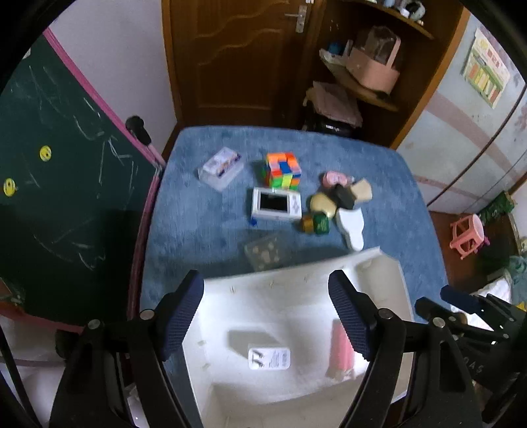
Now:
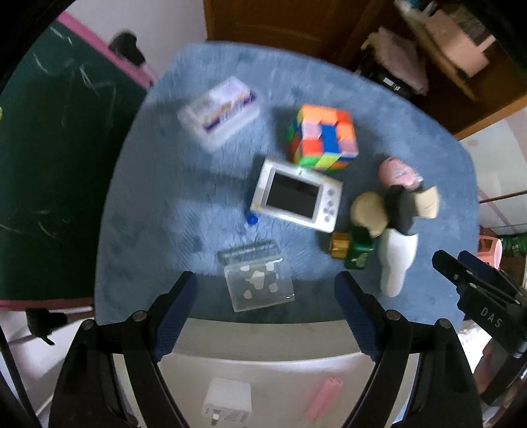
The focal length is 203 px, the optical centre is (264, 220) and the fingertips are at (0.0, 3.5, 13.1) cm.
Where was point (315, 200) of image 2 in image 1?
[286, 203]
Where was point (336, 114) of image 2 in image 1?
[285, 155]
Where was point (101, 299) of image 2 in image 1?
[147, 299]
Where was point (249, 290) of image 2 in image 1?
[262, 263]
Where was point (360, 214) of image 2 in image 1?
[316, 205]
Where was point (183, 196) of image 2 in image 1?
[208, 217]
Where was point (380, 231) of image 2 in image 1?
[334, 212]
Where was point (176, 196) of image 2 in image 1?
[203, 218]
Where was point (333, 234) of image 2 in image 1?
[303, 219]
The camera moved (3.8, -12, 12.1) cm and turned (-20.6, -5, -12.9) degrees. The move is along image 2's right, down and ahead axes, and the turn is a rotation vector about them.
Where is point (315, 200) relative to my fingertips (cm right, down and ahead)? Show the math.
In image 1: (286, 203)
Lens distortion: small
Corrected for the turn = (286, 203) rotated by (20.6, 5, 12.9) degrees = (320, 132)
Disparity in y = 132 - 200 = -68 px
Pixels from centre = 132 - 220 = -88 px
Depth = (focal length * move down - pixels from centre * move ahead) / disparity = (203 * (-12) - (-88) * 12.1) / (-68) = (-2436 - (-1064.8)) / (-68) = -1371.2 / (-68) = 20.2 cm
Right of the camera ~ 5.3 cm
Down from the camera ~ -2.0 cm
From the fingertips = (right, down, depth) - fingertips = (5.3, -2.0, 20.2) - (0.0, 3.5, 13.1) = (5.3, -5.5, 7.1) cm
If I closed now, would that point be between the fingertips? no
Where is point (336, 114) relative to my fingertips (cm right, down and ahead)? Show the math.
In image 1: (285, 155)
Lens distortion: too large to triangulate
Depth ~ 17.7 cm
Right of the camera ~ 7.3 cm
Down from the camera ~ -10.8 cm
From the fingertips = (right, down, depth) - fingertips = (7.3, -10.8, 17.7) - (0.0, 3.5, 13.1) = (7.3, -14.3, 4.6) cm
If I closed now, would that point be between the fingertips? no
